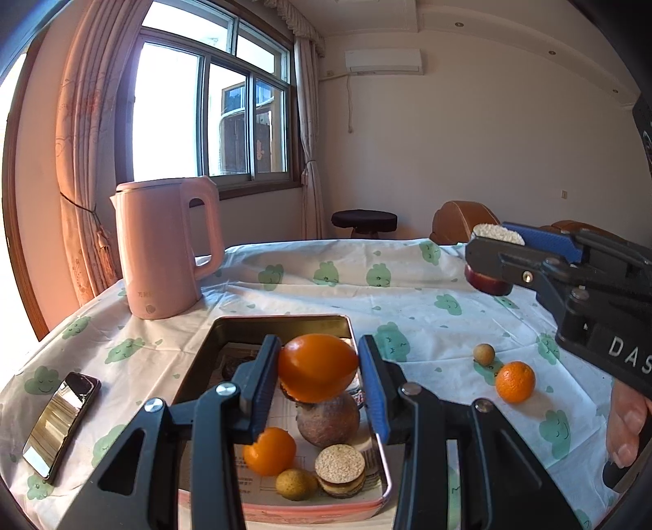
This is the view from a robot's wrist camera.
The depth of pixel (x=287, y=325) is 0.27 m.
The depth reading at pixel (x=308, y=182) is 2.26 m.
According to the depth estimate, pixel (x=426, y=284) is 0.42 m from the camera.
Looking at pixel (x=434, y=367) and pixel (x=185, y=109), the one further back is pixel (x=185, y=109).
